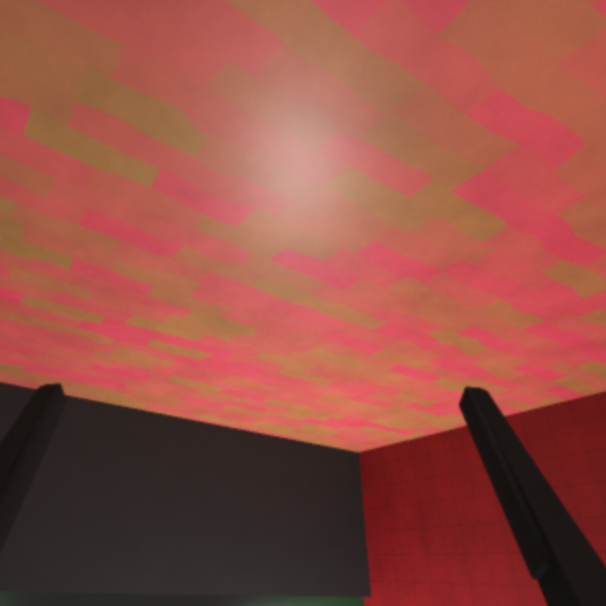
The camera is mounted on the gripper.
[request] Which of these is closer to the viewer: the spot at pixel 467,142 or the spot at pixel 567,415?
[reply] spot at pixel 467,142
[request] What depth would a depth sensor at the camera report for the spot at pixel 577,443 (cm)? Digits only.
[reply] 68.1
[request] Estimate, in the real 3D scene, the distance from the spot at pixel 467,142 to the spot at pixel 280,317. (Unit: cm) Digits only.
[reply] 25.9
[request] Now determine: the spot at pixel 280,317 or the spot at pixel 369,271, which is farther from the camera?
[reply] spot at pixel 280,317
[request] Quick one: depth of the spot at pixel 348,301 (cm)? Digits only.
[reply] 44.3
